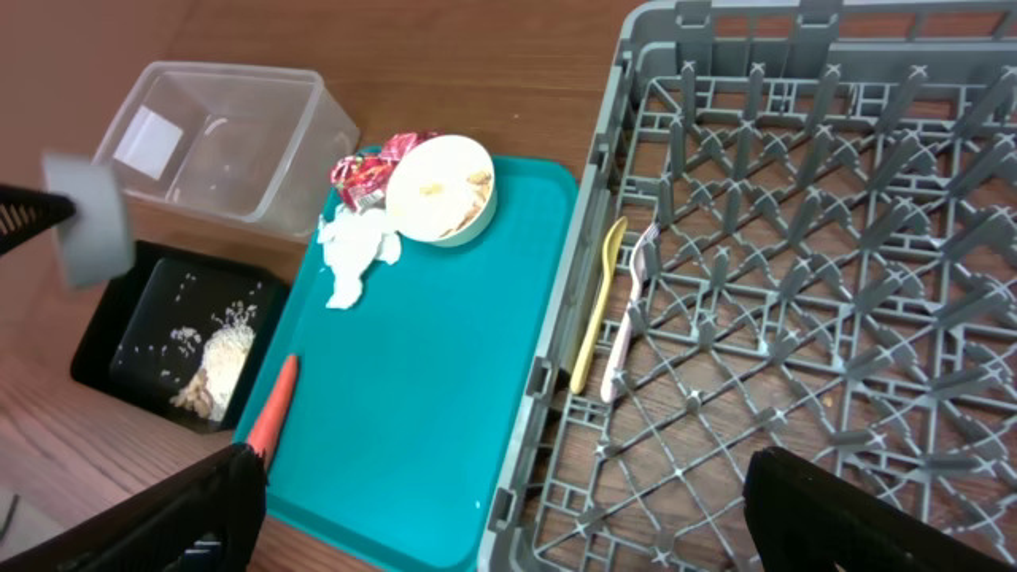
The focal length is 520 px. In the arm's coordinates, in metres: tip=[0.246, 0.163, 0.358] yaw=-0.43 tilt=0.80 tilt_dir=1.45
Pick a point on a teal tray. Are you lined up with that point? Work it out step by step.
Teal tray: pixel (418, 358)
Spot straight below the gripper: (639, 462)
Error right in the image ~ -0.209 m
Error up in the image ~ 0.097 m
Image right, in the arm's axes = (cos(yaw), sin(yaw)) = (cos(-0.43), sin(-0.43)) = (0.909, -0.417)
Image up, in the arm's axes = (-sin(yaw), cos(yaw)) = (0.417, 0.909)
Move = error right * image right + error up * image up = -0.209 * (0.909, -0.417) + 0.097 * (0.417, 0.909) = (-0.150, 0.175) m
New position = tip + move = (0.246, 0.163) + (-0.150, 0.175) = (0.096, 0.338) m
Distance to move = sqrt((-0.150)**2 + 0.175**2) = 0.230 m
Lined up (within 0.02 m)? 0.230 >= 0.02, so no
